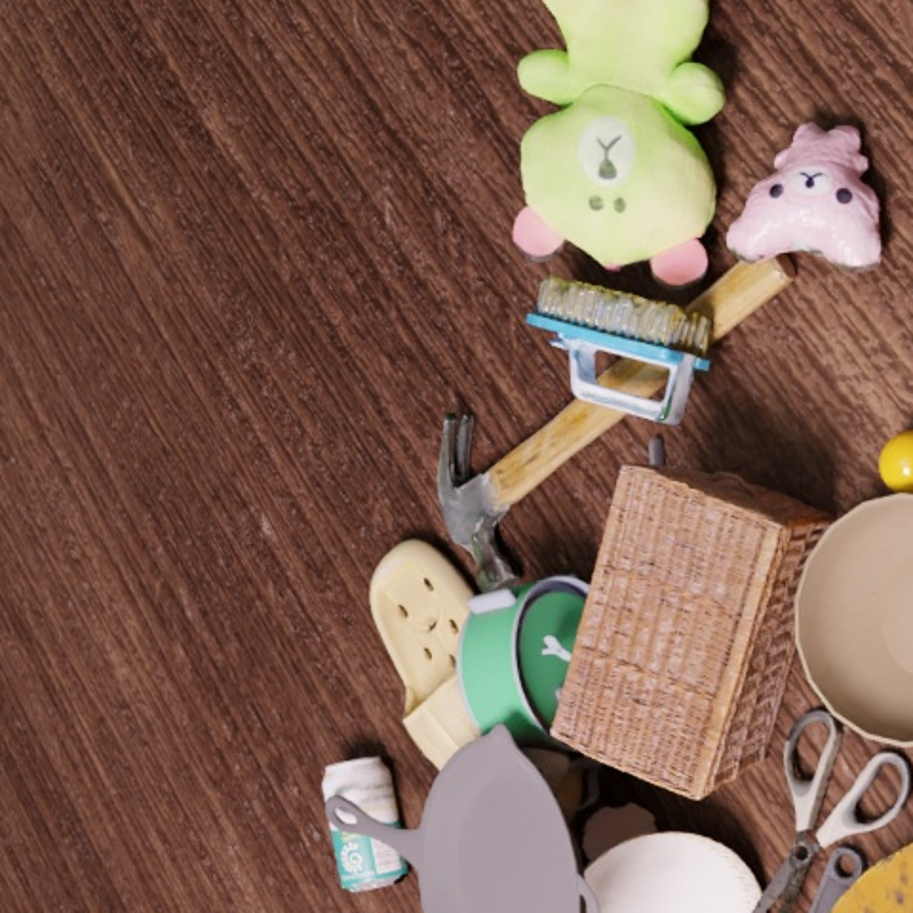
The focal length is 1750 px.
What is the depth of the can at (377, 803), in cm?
138.3
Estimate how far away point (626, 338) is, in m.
1.13
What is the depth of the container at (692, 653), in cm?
112.3
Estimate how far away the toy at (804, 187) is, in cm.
108.9
